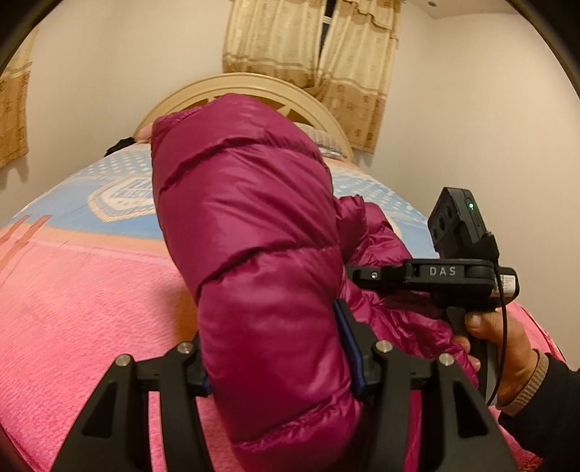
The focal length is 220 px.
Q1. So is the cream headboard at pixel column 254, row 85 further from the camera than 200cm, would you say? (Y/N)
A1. N.

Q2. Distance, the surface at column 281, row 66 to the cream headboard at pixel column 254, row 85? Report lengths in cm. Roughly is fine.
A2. 29cm.

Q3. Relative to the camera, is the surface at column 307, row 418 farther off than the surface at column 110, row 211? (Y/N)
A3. N.

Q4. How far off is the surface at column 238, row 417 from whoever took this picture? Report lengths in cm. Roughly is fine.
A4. 7cm.

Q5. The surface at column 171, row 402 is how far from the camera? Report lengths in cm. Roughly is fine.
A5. 5cm.

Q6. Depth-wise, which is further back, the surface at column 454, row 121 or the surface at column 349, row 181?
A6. The surface at column 454, row 121.

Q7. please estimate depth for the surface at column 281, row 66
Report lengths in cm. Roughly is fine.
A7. 133cm.

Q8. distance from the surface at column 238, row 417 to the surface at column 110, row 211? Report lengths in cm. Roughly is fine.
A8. 52cm.

